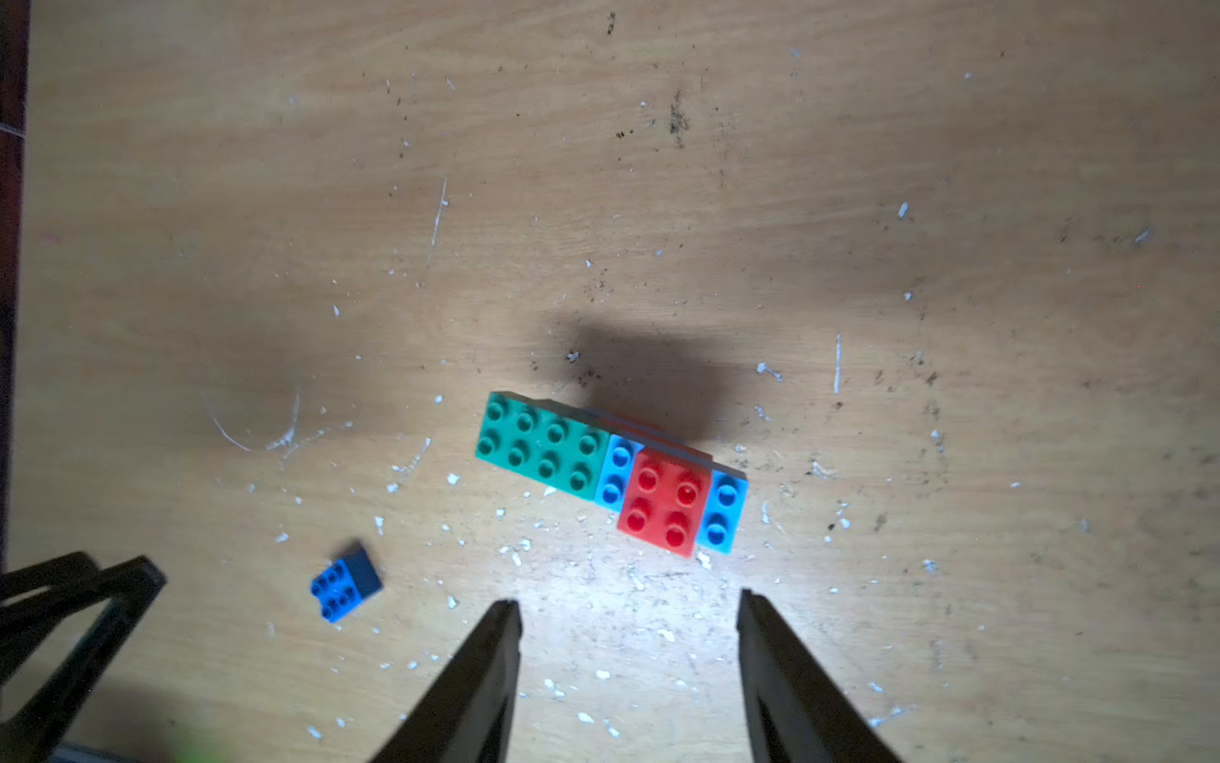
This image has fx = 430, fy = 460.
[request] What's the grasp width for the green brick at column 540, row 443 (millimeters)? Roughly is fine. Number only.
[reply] 34
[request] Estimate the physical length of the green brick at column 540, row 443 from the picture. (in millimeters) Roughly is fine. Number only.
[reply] 60
